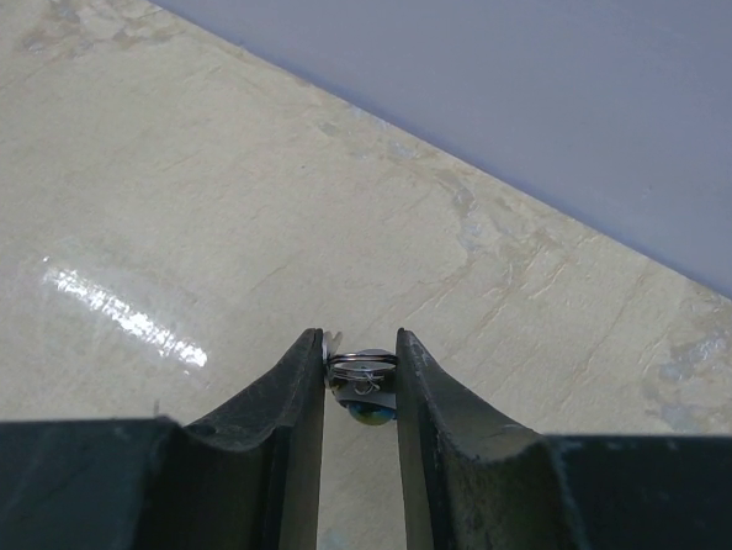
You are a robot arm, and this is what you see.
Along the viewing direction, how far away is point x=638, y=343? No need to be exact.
Approx. 21 cm
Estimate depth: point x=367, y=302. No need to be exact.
Approx. 21 cm
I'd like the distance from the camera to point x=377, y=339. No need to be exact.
Approx. 21 cm
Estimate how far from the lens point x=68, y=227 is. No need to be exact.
Approx. 22 cm
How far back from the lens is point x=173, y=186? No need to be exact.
Approx. 23 cm
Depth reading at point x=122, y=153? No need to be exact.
Approx. 23 cm
